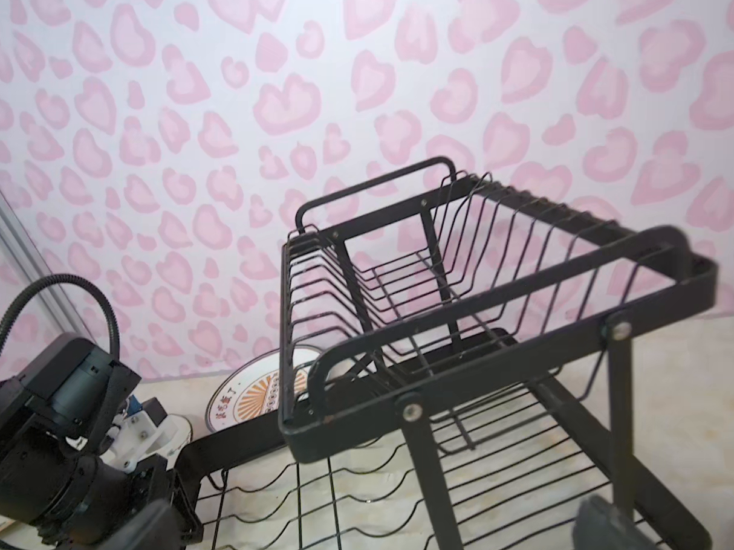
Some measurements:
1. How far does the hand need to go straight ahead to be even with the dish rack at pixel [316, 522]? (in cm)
20.0 cm
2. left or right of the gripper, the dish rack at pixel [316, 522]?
left
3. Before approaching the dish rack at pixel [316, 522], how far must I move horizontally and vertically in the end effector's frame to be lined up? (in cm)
left by 5.1 cm, down by 28.1 cm
